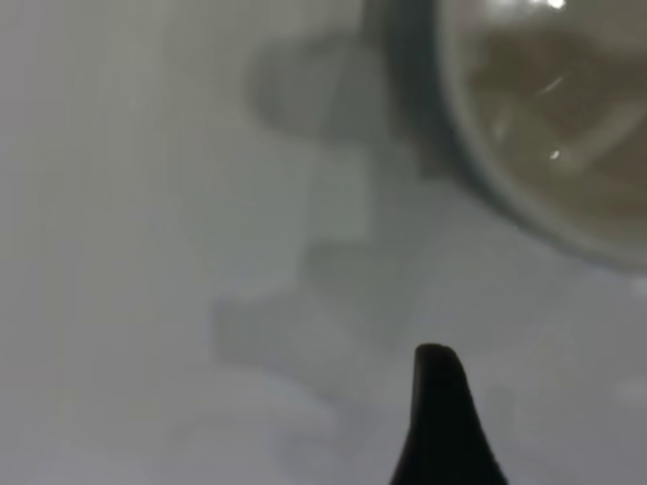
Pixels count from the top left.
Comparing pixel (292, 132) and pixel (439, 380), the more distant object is pixel (292, 132).
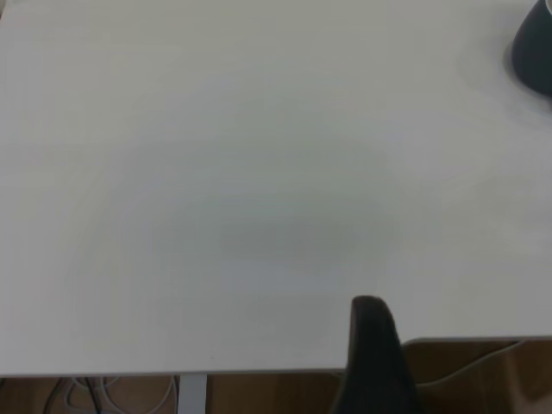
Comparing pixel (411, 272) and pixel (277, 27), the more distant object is pixel (277, 27).
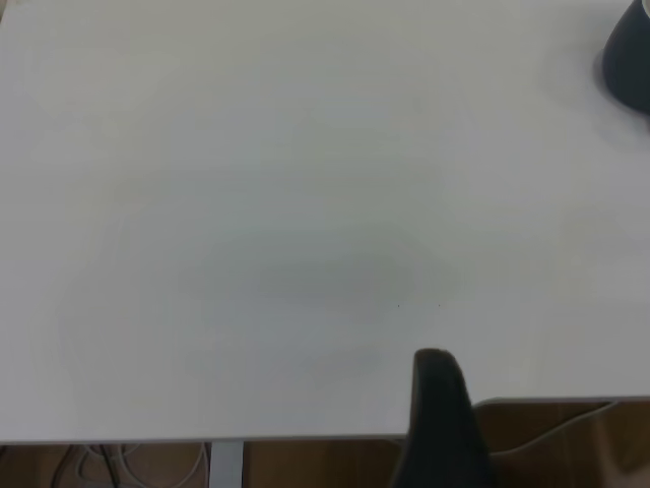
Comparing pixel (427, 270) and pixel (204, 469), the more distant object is pixel (204, 469).
